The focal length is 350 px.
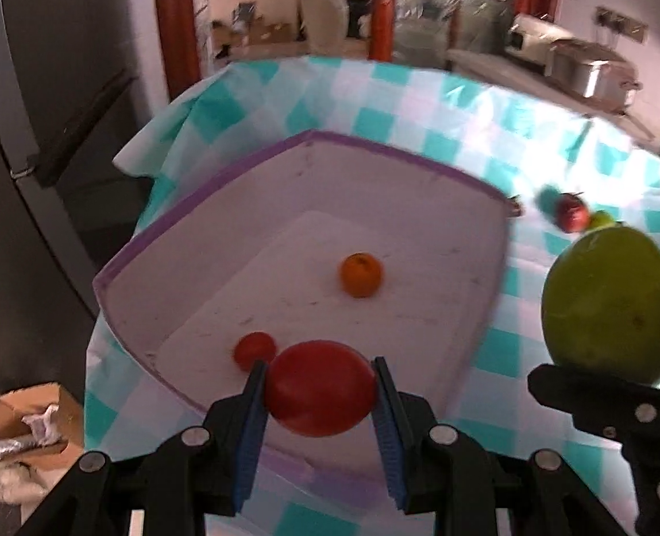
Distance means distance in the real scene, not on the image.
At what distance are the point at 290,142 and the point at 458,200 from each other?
0.196 meters

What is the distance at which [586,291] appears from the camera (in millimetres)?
92

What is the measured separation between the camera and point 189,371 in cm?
29.7

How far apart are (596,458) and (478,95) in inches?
20.98

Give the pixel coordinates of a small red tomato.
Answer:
[253,350]

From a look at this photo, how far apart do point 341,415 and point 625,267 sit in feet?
0.336

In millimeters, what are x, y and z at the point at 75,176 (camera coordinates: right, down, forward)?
(-434, -164, 479)

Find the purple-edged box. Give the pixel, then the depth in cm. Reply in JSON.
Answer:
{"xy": [438, 175], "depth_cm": 36.4}

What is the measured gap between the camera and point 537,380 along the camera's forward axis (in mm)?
107

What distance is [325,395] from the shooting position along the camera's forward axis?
9.9 cm

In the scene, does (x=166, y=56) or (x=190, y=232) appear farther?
(x=166, y=56)

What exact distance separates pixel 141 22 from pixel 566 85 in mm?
1327

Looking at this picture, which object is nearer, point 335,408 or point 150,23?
point 335,408

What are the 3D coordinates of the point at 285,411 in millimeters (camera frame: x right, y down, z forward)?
(-14, 44, 101)

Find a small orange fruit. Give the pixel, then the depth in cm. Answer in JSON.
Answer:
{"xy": [361, 276], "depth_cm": 35.1}

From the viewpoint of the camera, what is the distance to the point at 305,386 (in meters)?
0.101

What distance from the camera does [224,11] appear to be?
13.396 ft

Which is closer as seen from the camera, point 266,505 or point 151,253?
point 266,505

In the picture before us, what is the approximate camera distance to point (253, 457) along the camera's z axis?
0.269 feet

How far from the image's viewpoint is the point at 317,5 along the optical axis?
1.812 m
